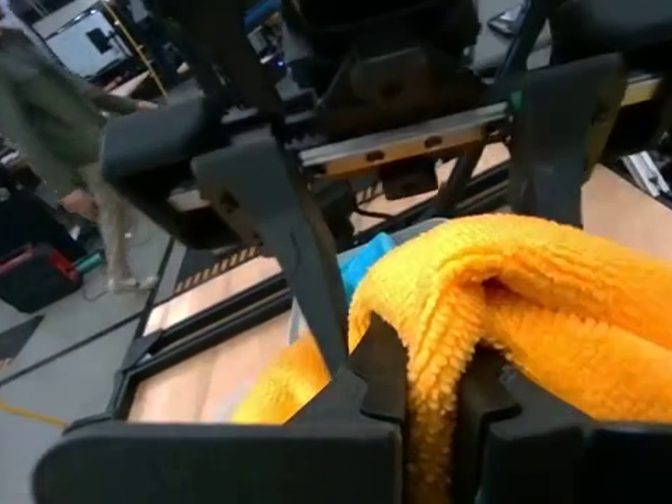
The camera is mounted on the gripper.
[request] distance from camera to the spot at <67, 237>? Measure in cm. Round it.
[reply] 403cm
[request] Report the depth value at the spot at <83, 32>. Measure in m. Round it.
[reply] 4.72m
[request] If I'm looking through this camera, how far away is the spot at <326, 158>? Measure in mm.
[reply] 152mm
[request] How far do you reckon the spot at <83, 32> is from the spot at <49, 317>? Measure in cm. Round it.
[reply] 292cm
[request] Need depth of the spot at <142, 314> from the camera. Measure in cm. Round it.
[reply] 292cm
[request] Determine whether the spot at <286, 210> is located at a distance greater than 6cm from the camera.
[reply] yes
